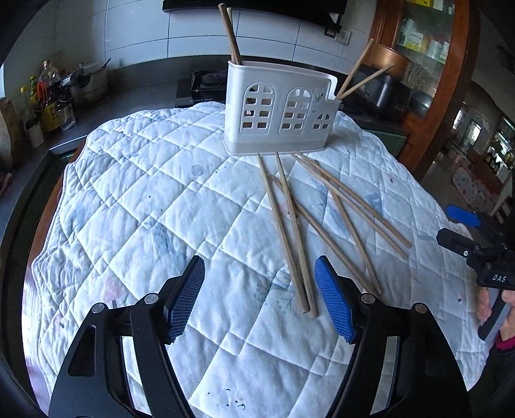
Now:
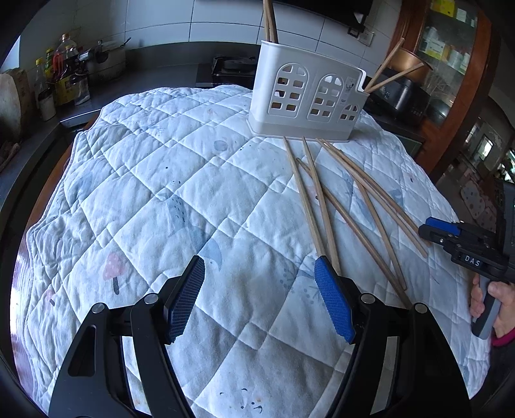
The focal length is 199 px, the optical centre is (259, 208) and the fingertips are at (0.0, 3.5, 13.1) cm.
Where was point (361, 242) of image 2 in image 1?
[333, 252]
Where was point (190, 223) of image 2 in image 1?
[172, 249]
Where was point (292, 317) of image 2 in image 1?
[266, 327]
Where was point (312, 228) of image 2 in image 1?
[283, 243]
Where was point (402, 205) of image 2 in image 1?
[380, 209]
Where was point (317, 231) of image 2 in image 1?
[288, 245]
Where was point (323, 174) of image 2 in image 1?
[295, 188]
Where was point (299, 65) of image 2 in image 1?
[265, 83]
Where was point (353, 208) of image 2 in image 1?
[326, 219]
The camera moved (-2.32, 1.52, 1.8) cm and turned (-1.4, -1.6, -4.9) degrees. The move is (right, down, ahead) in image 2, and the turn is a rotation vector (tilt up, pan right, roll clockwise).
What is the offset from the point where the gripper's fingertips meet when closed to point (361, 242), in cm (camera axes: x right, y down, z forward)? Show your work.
Same point in image 1: (333, 252)
Lens distortion: too large to triangulate
Depth ≈ 18.9 cm
Right of the camera ≈ 10.7 cm
Down from the camera ≈ 3.7 cm
From the fingertips = (right, down, depth) - fingertips = (10.7, 3.7, 18.9) - (0.0, 3.5, 13.1) = (10.7, 0.2, 5.8) cm
If I closed now, would that point be between the fingertips? no
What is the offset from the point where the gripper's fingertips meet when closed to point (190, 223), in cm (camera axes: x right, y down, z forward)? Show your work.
Same point in image 1: (172, 249)
Lens distortion: too large to triangulate
Depth ≈ 17.0 cm
Right of the camera ≈ -6.2 cm
Down from the camera ≈ 1.4 cm
From the fingertips = (right, down, depth) - fingertips = (-6.2, 1.4, 17.0) - (0.0, 3.5, 13.1) = (-6.2, -2.1, 3.9) cm
If I closed now, would that point be between the fingertips? no
